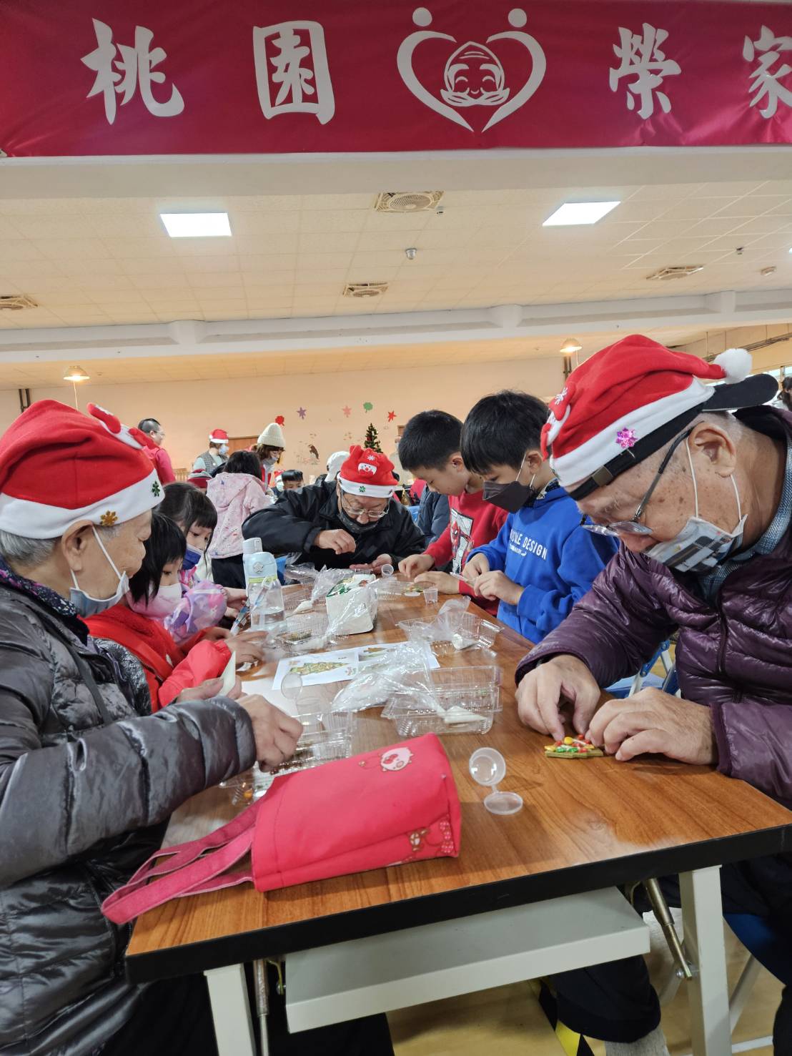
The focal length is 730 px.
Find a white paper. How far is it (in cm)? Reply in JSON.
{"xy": [335, 663], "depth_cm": 132.3}
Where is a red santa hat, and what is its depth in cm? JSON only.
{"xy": [637, 407], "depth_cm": 94.1}
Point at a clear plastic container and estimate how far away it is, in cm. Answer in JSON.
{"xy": [305, 756], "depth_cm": 93.8}
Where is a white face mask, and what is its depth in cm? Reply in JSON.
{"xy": [699, 539], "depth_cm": 96.9}
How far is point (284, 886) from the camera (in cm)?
71.3
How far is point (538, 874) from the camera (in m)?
0.698
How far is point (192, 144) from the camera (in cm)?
178.9
